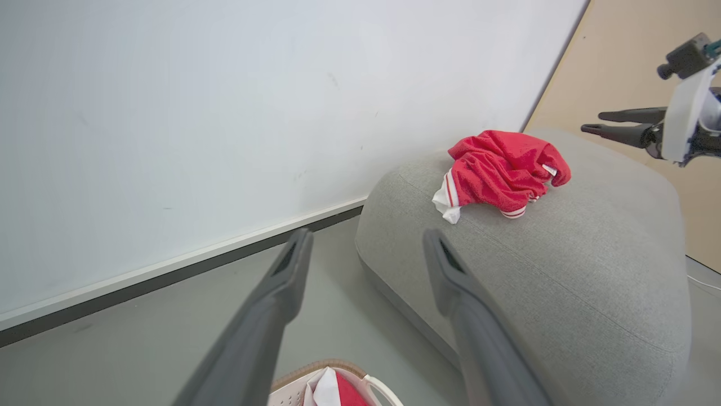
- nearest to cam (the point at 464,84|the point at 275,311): the point at 275,311
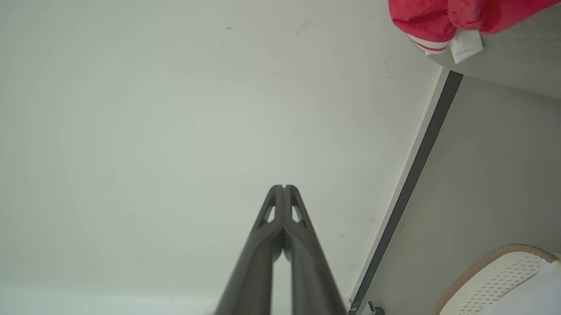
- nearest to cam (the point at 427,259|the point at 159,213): the point at 427,259
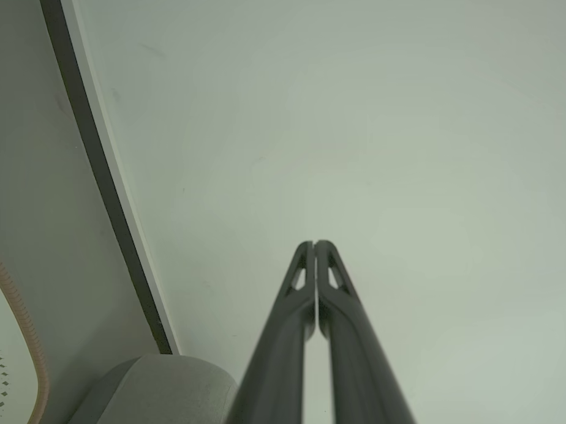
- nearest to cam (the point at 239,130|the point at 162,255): the point at 239,130
